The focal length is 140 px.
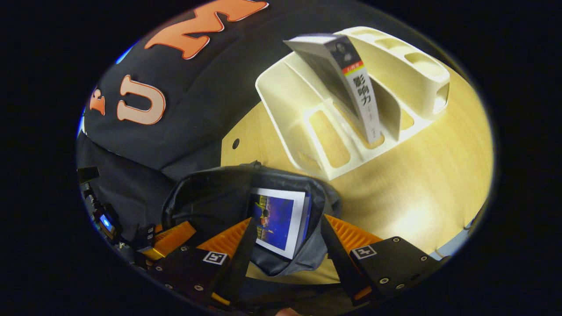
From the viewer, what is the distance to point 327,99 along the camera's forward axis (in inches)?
12.60

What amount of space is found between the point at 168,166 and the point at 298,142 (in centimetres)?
92.1

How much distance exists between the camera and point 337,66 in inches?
4.11

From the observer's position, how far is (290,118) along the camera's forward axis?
31.2 centimetres

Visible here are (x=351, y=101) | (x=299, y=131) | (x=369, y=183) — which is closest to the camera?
(x=351, y=101)

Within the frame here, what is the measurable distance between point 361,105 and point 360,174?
14.5 cm

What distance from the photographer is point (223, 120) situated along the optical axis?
1.993ft

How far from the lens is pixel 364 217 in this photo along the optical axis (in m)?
0.202

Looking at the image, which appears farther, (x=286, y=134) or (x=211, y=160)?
(x=211, y=160)

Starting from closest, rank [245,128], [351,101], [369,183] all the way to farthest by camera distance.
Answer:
[351,101]
[369,183]
[245,128]

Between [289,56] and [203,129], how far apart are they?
1.874 feet

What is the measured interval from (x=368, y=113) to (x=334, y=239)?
0.184 metres

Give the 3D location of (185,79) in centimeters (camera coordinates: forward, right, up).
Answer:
(32.9, -35.2, 33.9)

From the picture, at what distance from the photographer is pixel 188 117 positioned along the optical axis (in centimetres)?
50.1

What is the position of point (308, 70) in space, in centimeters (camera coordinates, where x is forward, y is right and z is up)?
(24.2, 5.7, 22.7)

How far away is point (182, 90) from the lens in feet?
1.208

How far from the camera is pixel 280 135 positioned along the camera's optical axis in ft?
0.665

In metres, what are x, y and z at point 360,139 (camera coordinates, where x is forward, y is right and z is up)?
(0.247, 0.157, 0.050)

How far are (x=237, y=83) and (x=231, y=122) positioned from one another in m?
0.246

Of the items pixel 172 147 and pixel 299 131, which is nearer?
pixel 299 131

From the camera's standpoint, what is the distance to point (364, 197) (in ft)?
0.702

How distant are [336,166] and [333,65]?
0.680 feet

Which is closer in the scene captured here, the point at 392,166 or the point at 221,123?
the point at 392,166
